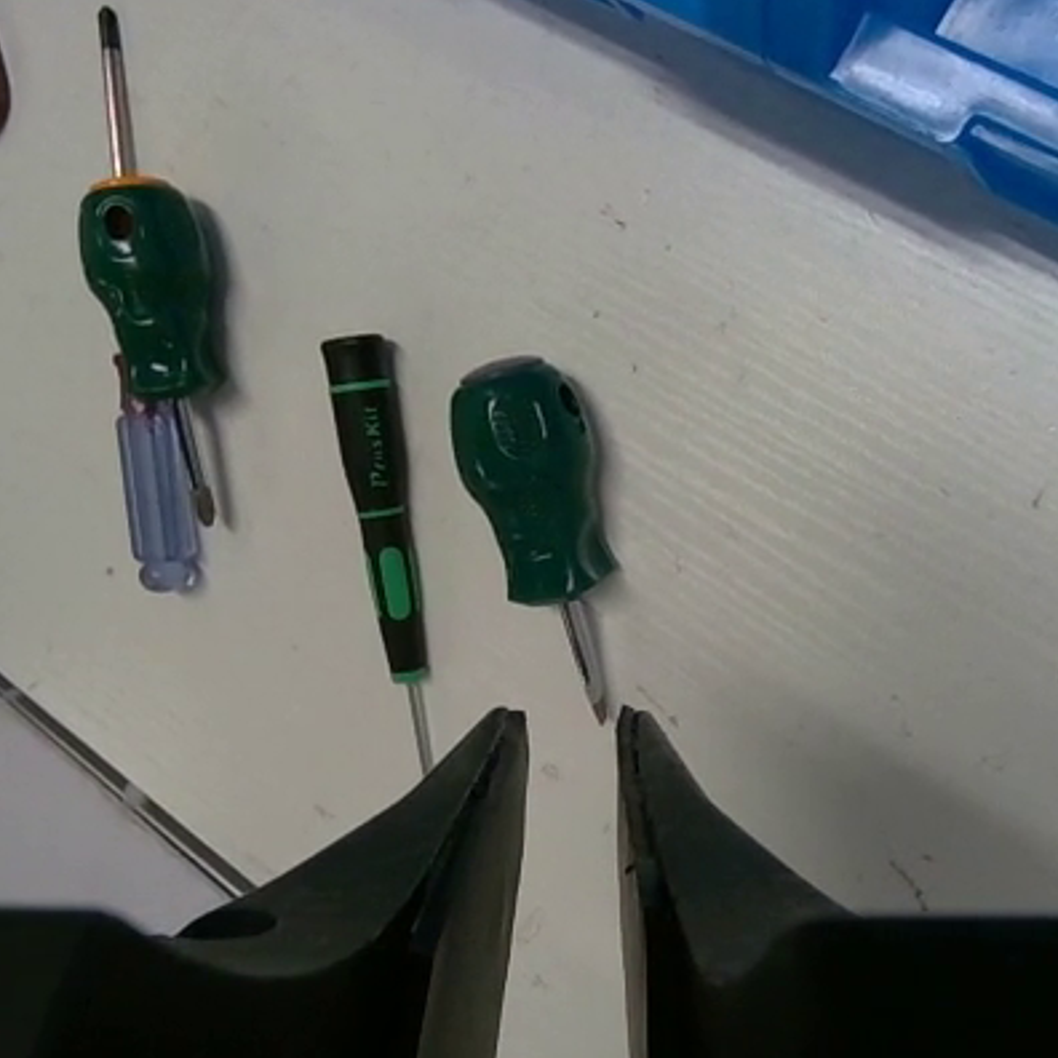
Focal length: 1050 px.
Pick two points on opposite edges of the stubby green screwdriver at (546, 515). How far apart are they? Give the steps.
Physical span: about 9.2 cm
Edge pixels: (496, 365), (605, 692)
Span in the image = sqrt((605 - 496)^2 + (692 - 365)^2) = 345 px
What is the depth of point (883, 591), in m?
0.252
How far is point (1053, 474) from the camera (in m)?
0.232
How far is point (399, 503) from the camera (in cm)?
29.3
